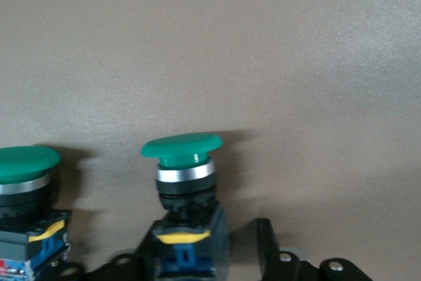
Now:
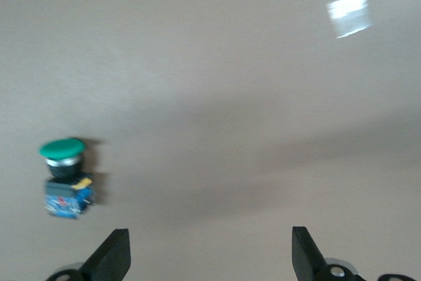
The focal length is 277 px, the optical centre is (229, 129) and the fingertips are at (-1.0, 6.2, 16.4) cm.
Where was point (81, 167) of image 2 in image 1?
[53, 199]
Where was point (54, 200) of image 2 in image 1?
out of view
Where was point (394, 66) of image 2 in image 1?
out of view
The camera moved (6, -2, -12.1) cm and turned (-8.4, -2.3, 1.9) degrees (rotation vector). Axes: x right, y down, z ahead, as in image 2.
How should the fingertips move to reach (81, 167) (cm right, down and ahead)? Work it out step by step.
Match in image 1: (53, 199)
Lens distortion: small
Corrected for the turn = (53, 199) rotated by (8.4, 2.3, -1.9) degrees = (74, 161)
Disparity in x = 74 - 81 = -7 px, too small to triangulate
Depth ≈ 29.5 cm
Right of the camera = (x - centre x) · depth / focal length = (81 - 229) · 29.5 / 277 = -15.8 cm
Down from the camera = (y - centre y) · depth / focal length = (167 - 129) · 29.5 / 277 = 4.0 cm
From the fingertips = (right, down, depth) - fingertips = (-15.8, 4.0, 29.5) - (-1.0, 6.2, 16.4) = (-14.8, -2.2, 13.1) cm
Between the fingers? no
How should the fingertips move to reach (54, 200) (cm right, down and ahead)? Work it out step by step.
Match in image 1: out of view, so can't triangulate
Depth ≈ 28.1 cm
Right of the camera ≈ -18.0 cm
Down from the camera ≈ 7.3 cm
From the fingertips = (right, down, depth) - fingertips = (-18.0, 7.3, 28.1) - (-1.0, 6.2, 16.4) = (-17.0, 1.1, 11.7) cm
Between the fingers? no
